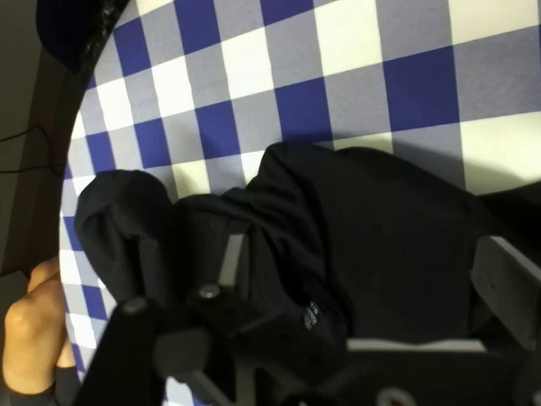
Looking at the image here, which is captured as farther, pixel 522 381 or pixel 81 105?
pixel 81 105

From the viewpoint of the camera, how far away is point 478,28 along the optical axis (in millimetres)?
221

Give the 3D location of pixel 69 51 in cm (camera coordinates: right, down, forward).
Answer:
(-20.0, -15.2, 42.0)

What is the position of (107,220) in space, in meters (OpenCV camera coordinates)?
(-0.117, 0.012, 0.302)

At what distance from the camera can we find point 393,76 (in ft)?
0.823

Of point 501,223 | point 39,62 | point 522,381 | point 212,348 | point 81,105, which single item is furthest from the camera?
point 39,62

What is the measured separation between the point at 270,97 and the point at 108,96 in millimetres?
187

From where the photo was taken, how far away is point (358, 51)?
259 millimetres

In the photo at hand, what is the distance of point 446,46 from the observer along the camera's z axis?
0.231m

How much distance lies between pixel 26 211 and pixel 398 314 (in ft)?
5.985

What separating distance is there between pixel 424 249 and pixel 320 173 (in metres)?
0.082

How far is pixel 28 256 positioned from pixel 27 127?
635 mm

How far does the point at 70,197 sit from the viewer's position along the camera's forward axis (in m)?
0.475

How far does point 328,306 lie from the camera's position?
0.288 metres

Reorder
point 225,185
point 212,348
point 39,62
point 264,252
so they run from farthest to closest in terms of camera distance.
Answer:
point 39,62 > point 225,185 > point 264,252 > point 212,348

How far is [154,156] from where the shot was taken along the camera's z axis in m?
0.386

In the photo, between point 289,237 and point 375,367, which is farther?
point 289,237

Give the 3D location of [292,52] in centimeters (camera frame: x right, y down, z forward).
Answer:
(1.5, -10.3, 28.4)

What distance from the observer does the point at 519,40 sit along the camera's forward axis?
212 mm

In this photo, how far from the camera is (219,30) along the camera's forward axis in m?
0.313

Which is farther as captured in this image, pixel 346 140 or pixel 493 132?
pixel 346 140

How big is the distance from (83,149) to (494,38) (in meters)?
0.389

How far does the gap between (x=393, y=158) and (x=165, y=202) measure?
175mm
